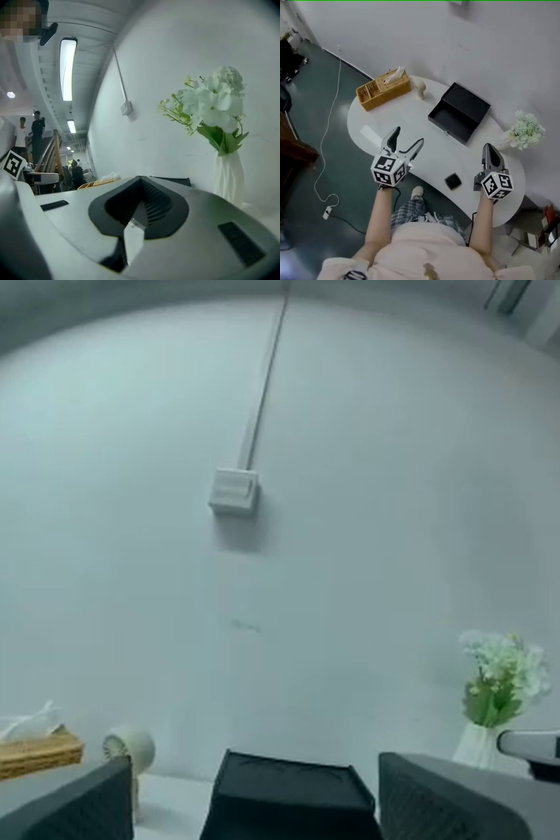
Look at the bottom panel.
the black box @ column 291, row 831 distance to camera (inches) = 11
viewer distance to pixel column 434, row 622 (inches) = 21
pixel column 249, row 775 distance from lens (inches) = 15
